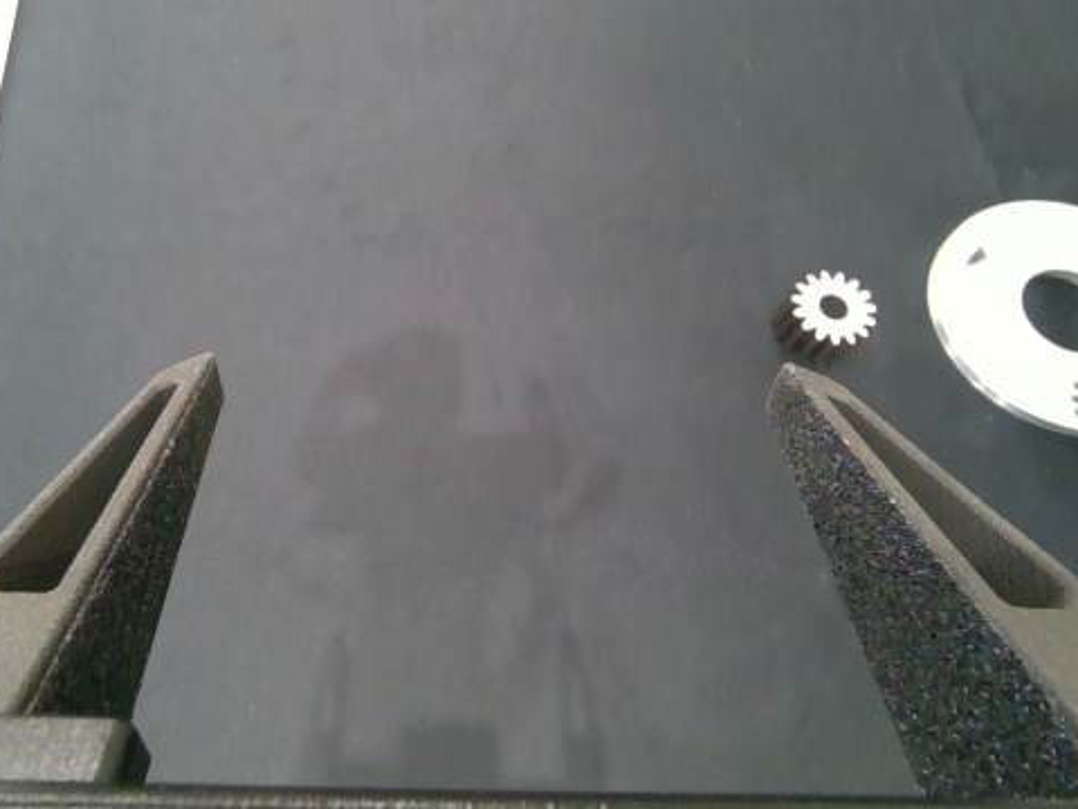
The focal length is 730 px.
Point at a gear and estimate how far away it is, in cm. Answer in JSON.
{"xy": [827, 313], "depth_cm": 38.0}
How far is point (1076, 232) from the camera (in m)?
0.405
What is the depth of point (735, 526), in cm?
35.8
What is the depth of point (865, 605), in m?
0.097
